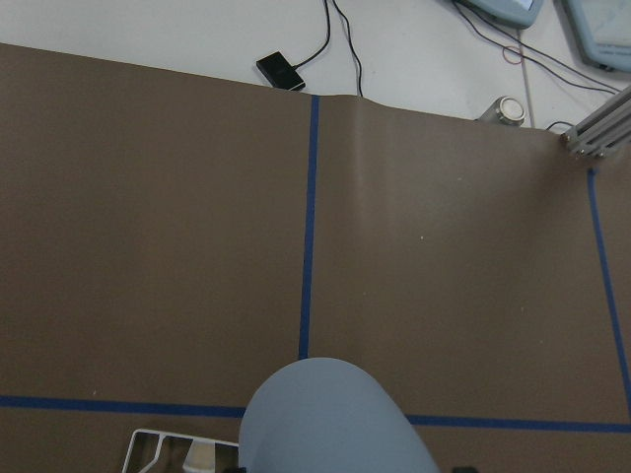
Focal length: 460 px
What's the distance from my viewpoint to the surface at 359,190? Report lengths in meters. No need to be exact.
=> The depth is 0.54 m.
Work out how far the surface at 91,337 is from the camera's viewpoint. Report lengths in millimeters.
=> Looks like 456 mm.
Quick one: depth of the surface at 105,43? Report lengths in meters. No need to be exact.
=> It's roughly 0.56 m from the lens.
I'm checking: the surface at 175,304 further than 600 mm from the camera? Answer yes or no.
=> No.
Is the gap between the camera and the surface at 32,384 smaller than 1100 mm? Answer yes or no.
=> Yes.
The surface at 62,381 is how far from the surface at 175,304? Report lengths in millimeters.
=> Around 127 mm.
